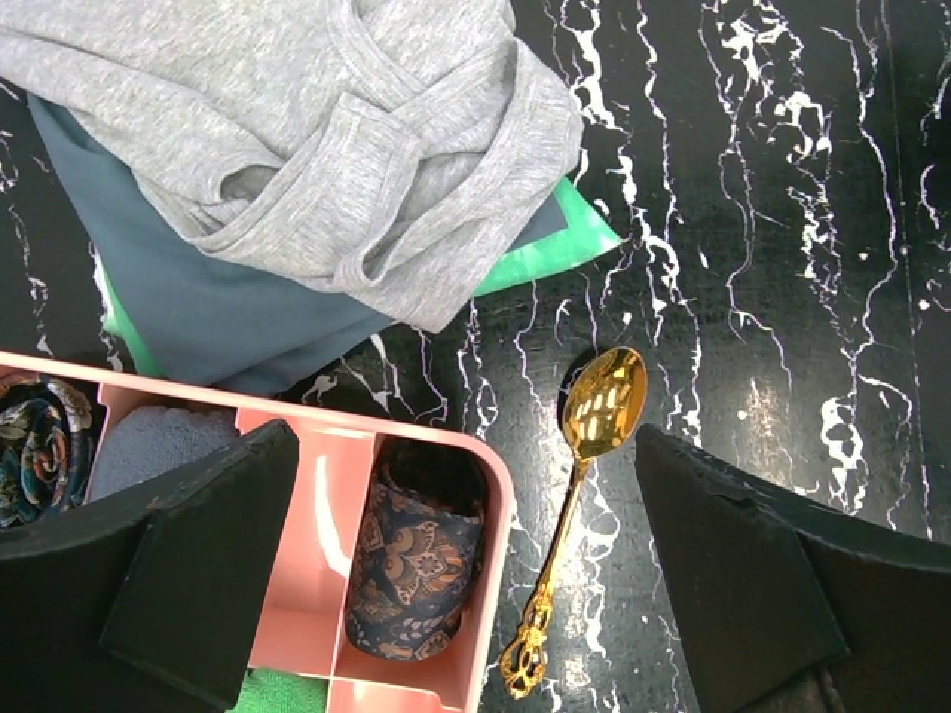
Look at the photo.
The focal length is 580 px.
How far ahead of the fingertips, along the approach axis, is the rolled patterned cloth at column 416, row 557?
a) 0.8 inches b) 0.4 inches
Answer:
b) 0.4 inches
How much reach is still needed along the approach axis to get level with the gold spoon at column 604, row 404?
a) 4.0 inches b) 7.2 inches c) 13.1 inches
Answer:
a) 4.0 inches
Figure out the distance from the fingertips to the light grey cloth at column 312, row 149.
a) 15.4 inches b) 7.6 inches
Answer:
b) 7.6 inches
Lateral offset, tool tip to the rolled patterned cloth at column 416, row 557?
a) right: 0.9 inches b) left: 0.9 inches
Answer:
b) left: 0.9 inches
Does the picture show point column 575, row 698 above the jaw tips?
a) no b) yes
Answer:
a) no
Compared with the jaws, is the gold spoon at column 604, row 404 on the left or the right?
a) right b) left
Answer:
a) right
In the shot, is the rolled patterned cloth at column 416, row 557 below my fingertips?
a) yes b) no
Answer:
a) yes
